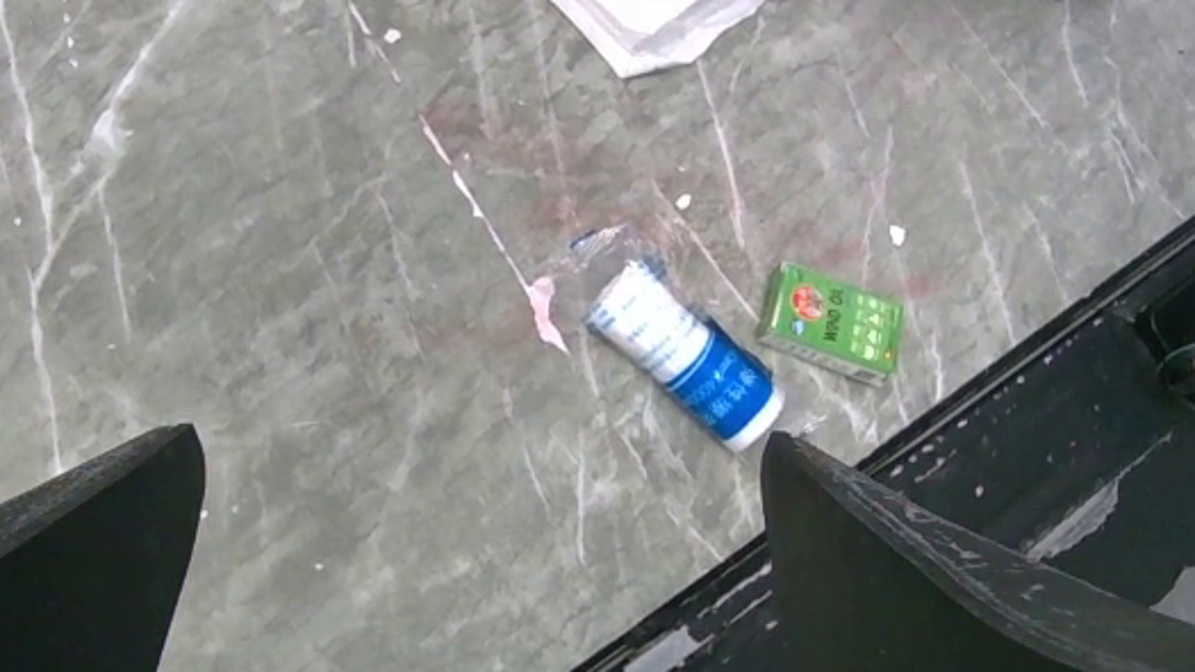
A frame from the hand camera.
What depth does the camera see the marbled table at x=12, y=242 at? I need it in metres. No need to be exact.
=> I'd estimate 0.35 metres.
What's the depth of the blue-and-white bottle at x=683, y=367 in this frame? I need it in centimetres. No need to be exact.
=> The depth is 38 centimetres.
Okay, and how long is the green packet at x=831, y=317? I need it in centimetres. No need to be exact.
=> Maybe 6 centimetres.
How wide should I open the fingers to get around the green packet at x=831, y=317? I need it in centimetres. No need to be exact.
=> I'd estimate 4 centimetres.
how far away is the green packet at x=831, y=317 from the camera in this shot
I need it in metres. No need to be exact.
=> The depth is 0.41 metres.
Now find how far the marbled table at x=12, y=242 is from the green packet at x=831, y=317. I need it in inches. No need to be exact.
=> About 13 inches, straight-line.
